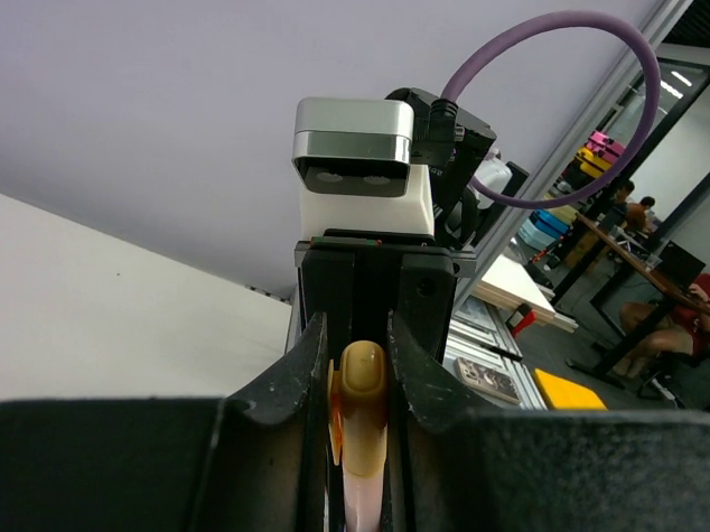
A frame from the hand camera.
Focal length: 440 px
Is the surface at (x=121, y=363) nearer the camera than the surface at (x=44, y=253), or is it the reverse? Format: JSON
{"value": "surface at (x=121, y=363)"}
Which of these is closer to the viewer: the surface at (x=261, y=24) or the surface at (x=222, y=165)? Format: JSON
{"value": "surface at (x=261, y=24)"}
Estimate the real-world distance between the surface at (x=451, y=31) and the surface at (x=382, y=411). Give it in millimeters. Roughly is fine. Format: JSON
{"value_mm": 674}
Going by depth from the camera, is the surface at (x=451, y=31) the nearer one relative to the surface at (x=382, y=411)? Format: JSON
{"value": false}
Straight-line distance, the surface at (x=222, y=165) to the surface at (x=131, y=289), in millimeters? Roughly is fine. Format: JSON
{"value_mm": 248}
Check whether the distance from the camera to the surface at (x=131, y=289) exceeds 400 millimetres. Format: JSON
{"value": true}
